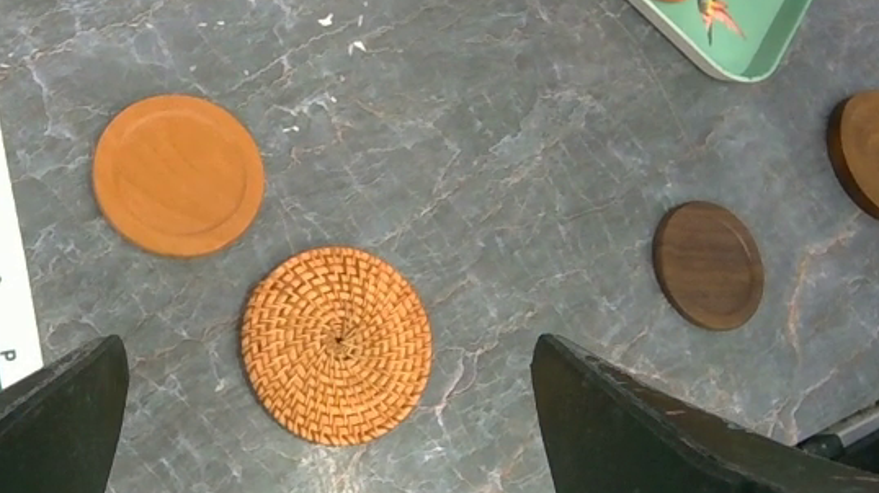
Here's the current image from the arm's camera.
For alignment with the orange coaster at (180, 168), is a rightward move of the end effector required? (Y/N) N
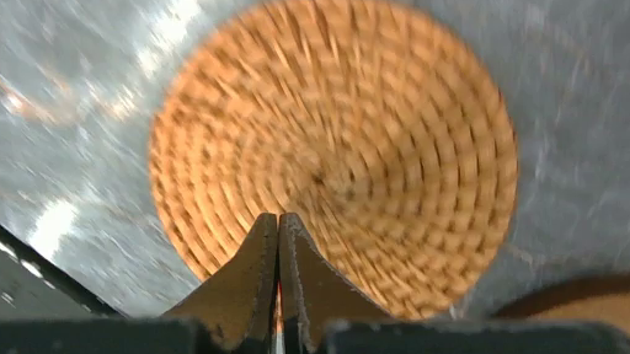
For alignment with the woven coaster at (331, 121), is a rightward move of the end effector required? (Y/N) Y
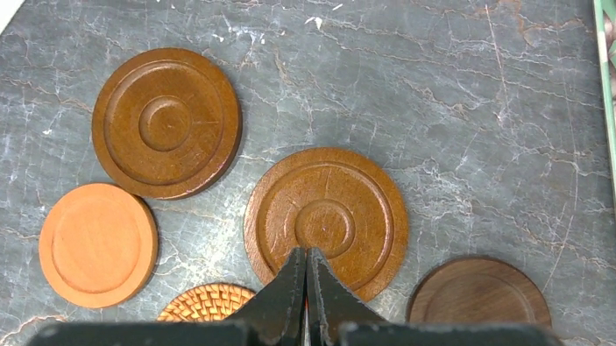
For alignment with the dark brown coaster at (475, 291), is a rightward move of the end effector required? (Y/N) Y
